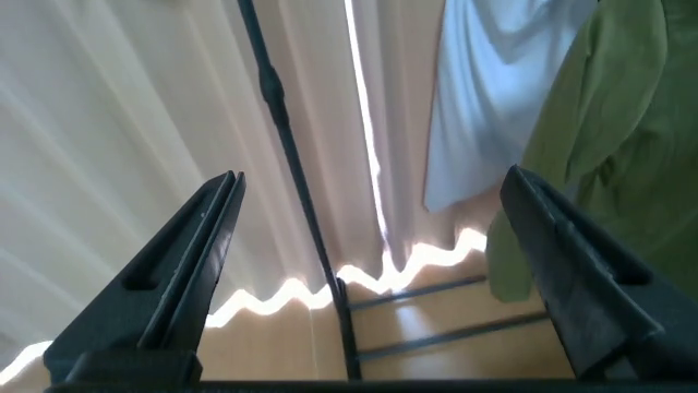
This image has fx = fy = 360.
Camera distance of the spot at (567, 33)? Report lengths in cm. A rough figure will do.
The camera is 60 cm from the spot at (567, 33).
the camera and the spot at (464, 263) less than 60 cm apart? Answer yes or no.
no
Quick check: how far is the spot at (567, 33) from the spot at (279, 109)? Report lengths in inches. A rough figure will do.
It's about 20 in.
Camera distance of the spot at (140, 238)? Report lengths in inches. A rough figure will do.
Its depth is about 38 in.
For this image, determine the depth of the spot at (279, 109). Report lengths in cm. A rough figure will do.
Maybe 56 cm.
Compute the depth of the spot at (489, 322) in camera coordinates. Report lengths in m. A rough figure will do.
I'd say 1.07 m.
